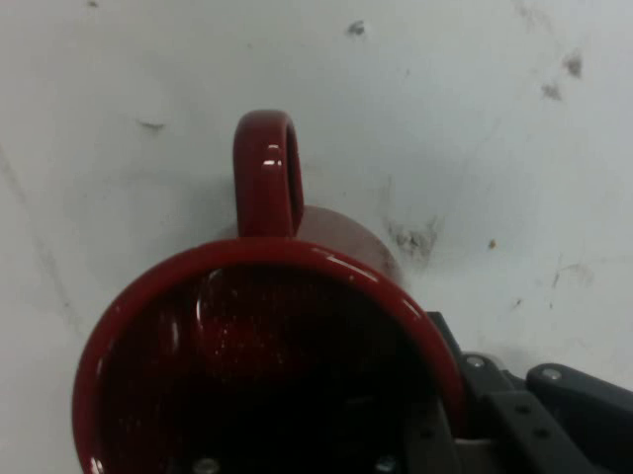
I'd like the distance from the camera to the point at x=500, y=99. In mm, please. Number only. 210
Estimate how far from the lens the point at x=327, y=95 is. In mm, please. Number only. 218
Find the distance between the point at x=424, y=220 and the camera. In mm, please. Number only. 218
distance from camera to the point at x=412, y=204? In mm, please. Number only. 218
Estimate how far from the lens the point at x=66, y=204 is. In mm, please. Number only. 233
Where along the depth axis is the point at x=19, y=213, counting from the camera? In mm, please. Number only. 235
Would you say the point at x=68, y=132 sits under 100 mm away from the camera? no
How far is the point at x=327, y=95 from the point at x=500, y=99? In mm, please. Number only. 61
